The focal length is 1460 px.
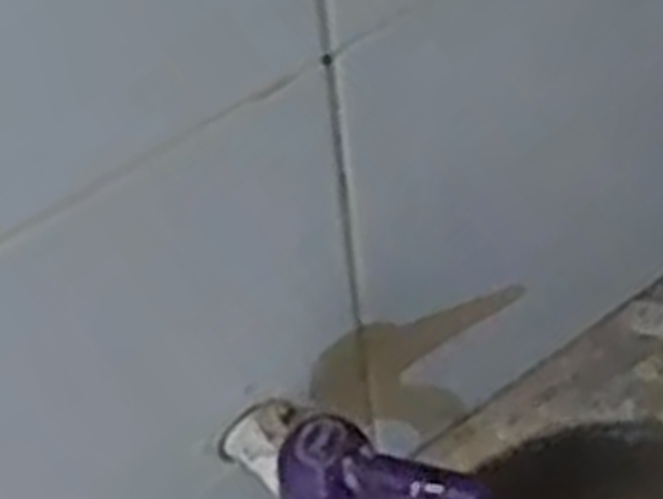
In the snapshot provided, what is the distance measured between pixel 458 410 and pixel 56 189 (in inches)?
8.82

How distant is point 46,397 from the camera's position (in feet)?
2.203

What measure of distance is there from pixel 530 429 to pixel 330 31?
0.326 m

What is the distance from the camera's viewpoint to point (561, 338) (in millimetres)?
725

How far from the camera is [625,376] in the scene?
733 mm

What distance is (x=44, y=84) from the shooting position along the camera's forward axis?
607 mm

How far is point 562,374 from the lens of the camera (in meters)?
0.729

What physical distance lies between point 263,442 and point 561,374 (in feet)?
0.654

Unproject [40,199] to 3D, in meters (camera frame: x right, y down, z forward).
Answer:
(-0.118, -0.021, 0.607)

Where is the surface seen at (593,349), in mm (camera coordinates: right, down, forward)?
(132, 51, 732)

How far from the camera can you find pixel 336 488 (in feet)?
1.717

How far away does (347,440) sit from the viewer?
20.70 inches

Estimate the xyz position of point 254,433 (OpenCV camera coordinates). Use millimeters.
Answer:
(-30, 73, 592)

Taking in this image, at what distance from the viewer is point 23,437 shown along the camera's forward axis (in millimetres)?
673

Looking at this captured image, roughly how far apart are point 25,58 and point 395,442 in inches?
9.67

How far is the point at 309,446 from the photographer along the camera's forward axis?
1.716 ft
